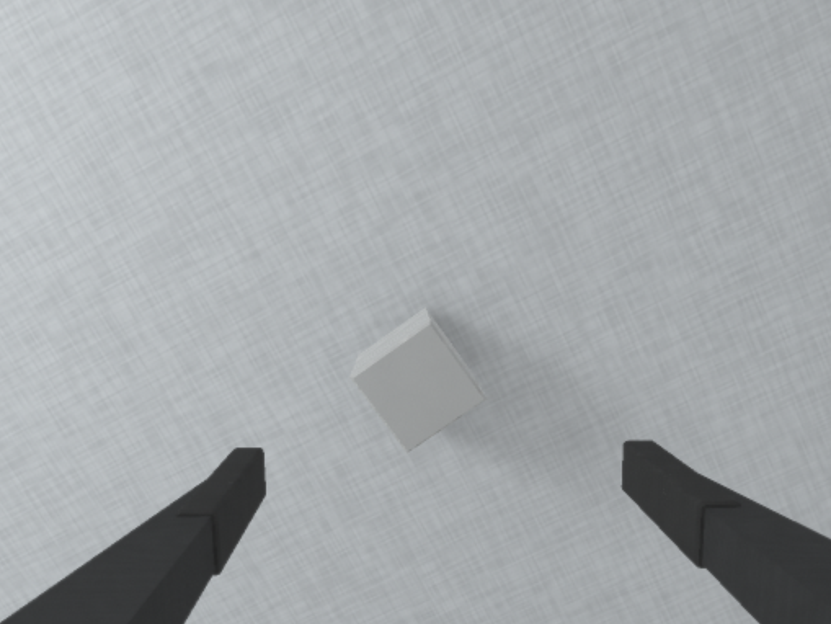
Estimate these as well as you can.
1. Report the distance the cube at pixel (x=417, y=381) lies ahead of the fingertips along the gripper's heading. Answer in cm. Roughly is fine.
7 centimetres or so.
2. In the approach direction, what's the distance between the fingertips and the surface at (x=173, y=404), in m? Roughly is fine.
0.12 metres more.
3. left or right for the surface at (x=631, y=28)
My answer: right.
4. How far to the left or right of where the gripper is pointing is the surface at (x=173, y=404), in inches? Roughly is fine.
5 inches to the left, approximately.
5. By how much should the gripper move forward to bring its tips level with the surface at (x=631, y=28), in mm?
The surface at (x=631, y=28): 110 millimetres.
